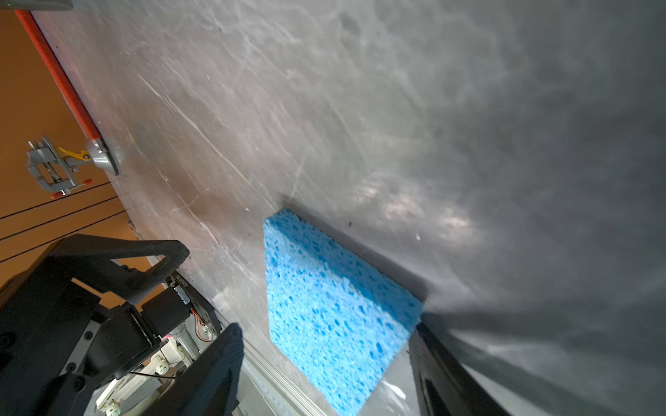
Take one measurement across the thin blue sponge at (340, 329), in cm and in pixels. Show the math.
Actual size ≈ 7.5 cm
Endpoints: (266, 279), (389, 363)
Apparent size = √((389 - 266)² + (363 - 279)²) = 149 px
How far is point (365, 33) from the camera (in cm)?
6.4
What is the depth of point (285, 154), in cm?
10.6
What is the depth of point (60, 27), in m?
0.253
